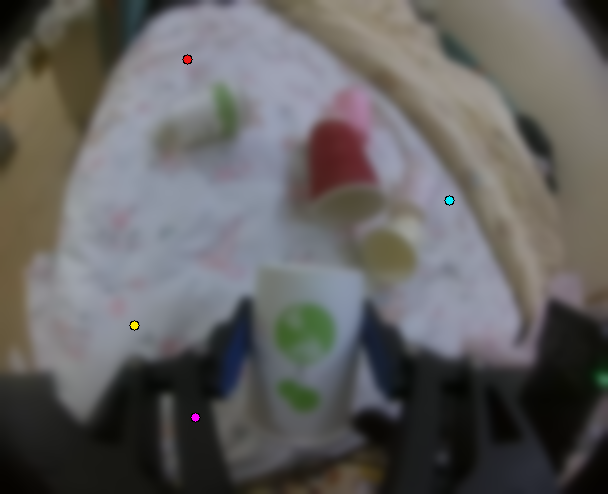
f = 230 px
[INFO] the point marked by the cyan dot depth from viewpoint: 0.398 metres
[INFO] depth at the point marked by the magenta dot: 0.045 metres
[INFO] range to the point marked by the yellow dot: 0.154 metres
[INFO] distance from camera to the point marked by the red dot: 0.262 metres
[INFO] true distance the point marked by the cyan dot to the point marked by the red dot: 0.549 metres
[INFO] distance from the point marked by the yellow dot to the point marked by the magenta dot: 0.163 metres
